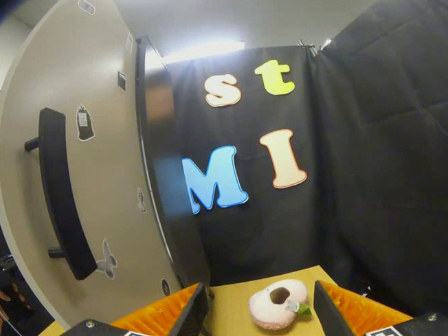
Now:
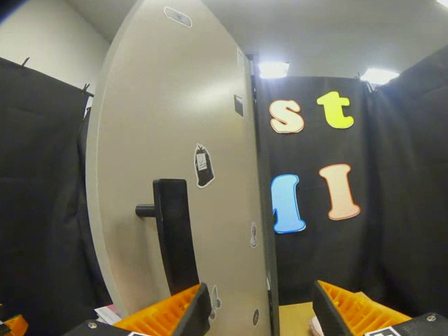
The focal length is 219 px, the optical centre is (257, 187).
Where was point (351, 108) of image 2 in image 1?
[292, 74]
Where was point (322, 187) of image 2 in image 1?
[264, 155]
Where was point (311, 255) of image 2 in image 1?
[260, 228]
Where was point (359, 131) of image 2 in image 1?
[302, 95]
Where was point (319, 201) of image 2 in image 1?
[261, 170]
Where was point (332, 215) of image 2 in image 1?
[276, 183]
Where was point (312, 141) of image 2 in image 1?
[250, 110]
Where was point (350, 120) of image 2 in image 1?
[290, 85]
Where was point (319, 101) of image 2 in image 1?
[257, 71]
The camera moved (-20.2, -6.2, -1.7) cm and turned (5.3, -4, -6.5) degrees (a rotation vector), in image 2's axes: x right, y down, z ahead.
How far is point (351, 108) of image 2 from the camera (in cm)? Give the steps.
Same point in image 1: (292, 74)
Lens distortion: too large to triangulate
Estimated depth ≈ 109.9 cm
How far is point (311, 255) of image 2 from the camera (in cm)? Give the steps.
Same point in image 1: (260, 228)
Lens distortion: too large to triangulate
Estimated depth ≈ 94.9 cm
